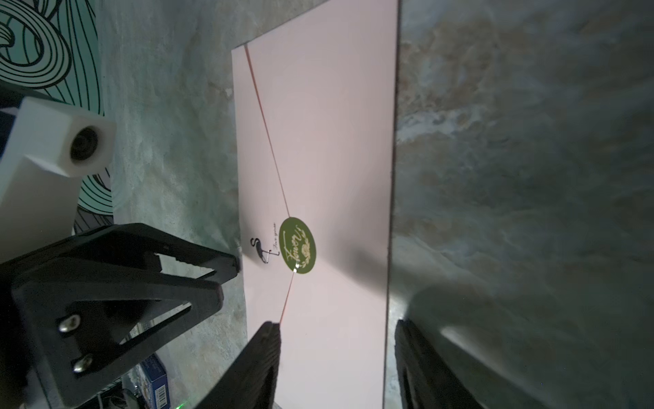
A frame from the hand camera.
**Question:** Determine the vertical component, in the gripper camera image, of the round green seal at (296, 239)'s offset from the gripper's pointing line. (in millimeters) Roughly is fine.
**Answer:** 11 millimeters up

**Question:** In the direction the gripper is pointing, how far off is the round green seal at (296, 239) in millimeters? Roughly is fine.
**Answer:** Roughly 46 millimeters

